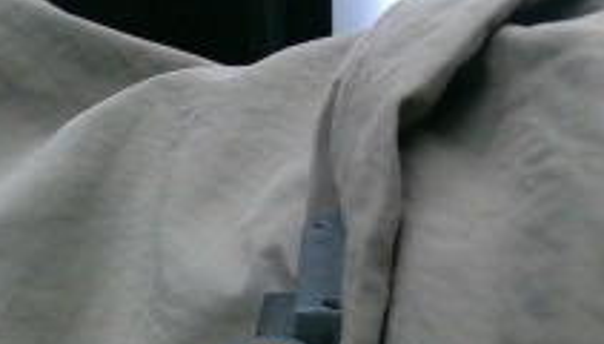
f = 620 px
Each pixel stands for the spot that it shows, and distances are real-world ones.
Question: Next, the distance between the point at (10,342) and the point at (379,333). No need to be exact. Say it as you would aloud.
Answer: Ten centimetres.

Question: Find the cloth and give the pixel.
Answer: (95,233)

